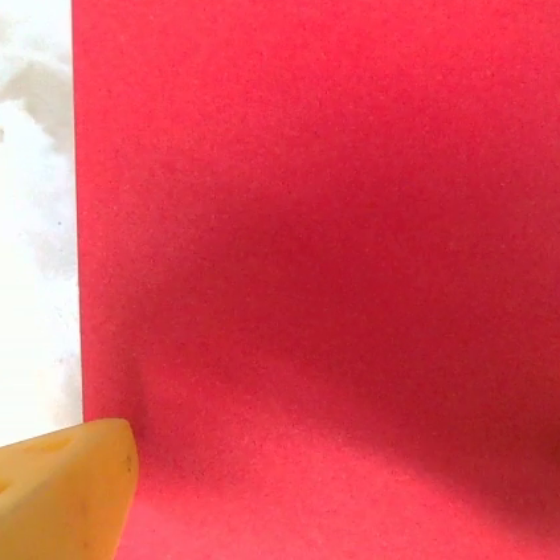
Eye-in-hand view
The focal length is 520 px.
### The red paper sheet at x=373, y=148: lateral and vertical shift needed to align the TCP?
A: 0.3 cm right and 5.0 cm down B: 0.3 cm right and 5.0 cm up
B

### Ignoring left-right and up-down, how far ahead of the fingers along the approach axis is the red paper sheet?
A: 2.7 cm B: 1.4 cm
B

